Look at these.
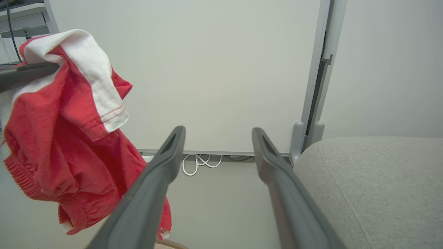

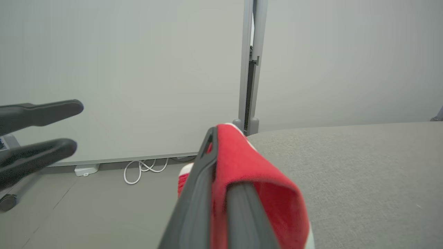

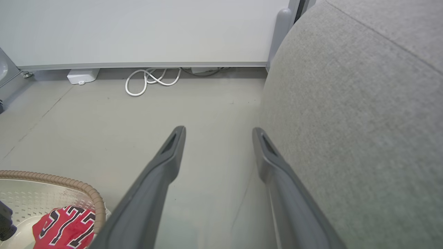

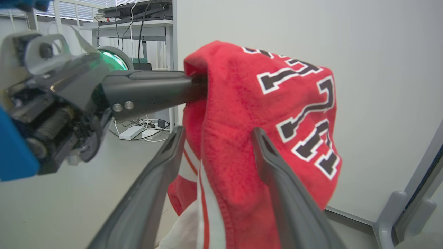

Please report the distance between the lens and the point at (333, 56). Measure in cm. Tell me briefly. Around 51.4 centimetres.
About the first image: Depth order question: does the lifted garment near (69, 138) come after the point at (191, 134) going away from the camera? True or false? False
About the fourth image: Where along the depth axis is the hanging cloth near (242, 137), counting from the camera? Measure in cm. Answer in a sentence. The camera is 9.6 centimetres from the hanging cloth near (242, 137).
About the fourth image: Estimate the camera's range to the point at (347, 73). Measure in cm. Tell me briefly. Looks like 50.8 centimetres.
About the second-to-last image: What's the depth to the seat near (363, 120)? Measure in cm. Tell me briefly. About 10.0 centimetres from the camera.
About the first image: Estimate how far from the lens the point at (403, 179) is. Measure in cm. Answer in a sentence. I'd say 25.2 centimetres.
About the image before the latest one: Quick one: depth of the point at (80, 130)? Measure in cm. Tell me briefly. Depth: 48.1 centimetres.
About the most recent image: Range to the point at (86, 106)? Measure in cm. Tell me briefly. 7.5 centimetres, roughly.
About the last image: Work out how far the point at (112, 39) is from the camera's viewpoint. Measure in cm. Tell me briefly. About 134.2 centimetres from the camera.
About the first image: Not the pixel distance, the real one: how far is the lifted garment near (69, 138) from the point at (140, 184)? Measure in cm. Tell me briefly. About 15.9 centimetres apart.
